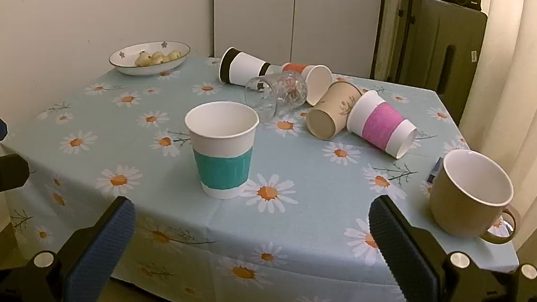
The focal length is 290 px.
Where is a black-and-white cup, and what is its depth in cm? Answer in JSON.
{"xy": [245, 65], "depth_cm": 55.4}
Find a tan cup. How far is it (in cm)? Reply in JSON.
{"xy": [331, 108], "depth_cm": 40.7}
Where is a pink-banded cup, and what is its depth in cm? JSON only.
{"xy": [382, 125], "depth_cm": 37.7}
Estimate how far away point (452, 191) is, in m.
0.238
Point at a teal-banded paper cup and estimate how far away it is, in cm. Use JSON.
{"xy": [222, 155], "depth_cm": 28.1}
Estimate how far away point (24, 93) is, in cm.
64.2
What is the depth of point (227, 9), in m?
1.722
